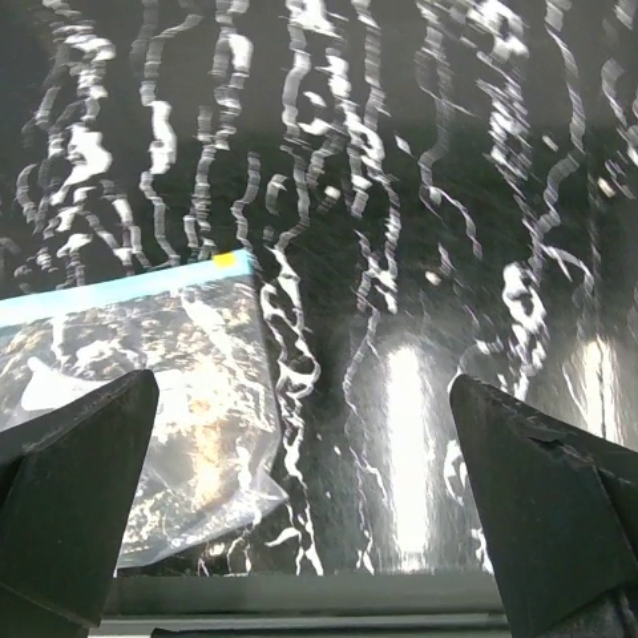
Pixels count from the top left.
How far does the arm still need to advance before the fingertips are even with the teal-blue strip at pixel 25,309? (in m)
0.151 m

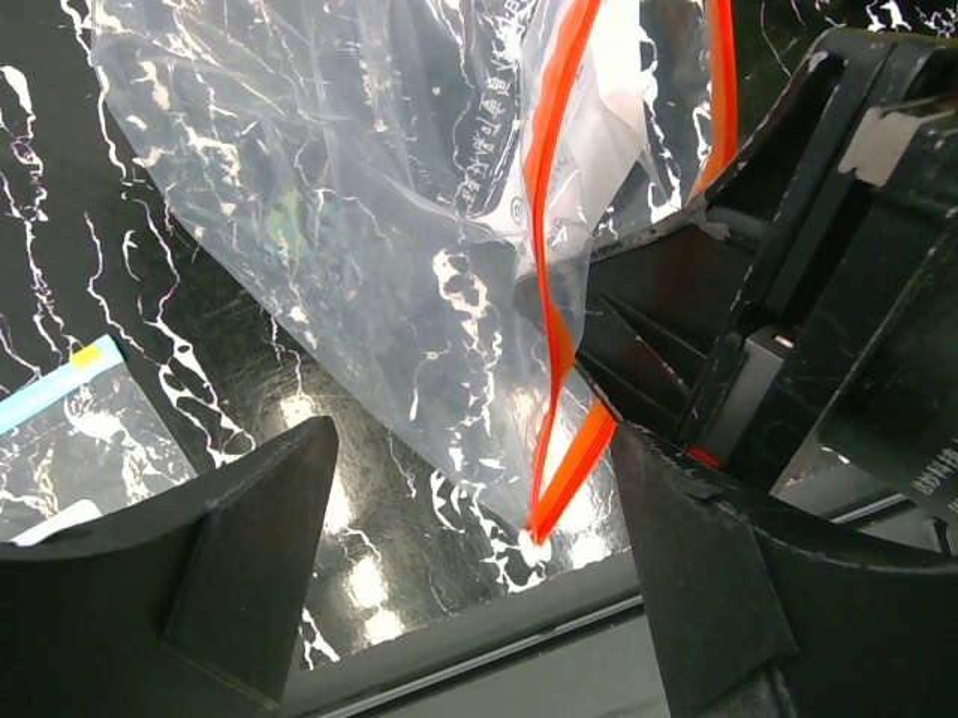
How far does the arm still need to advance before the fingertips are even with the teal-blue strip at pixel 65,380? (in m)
0.117 m

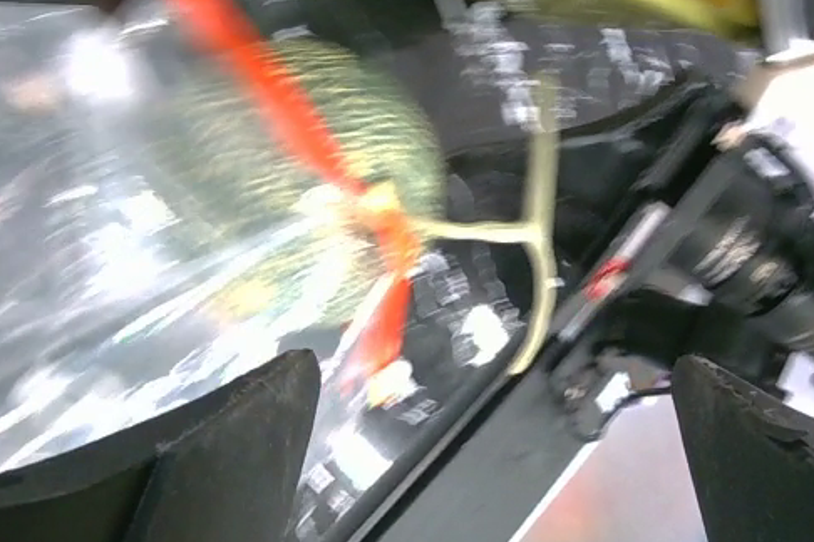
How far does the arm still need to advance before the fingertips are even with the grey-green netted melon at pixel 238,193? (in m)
0.163 m

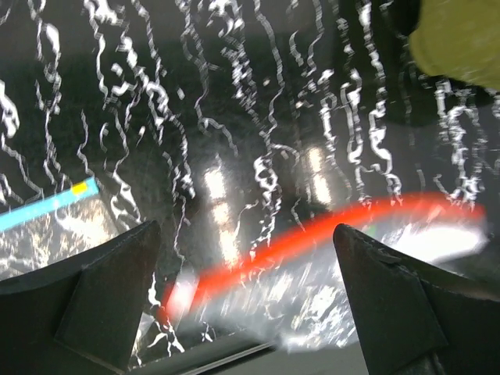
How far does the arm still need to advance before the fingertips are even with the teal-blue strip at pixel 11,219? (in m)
0.089 m

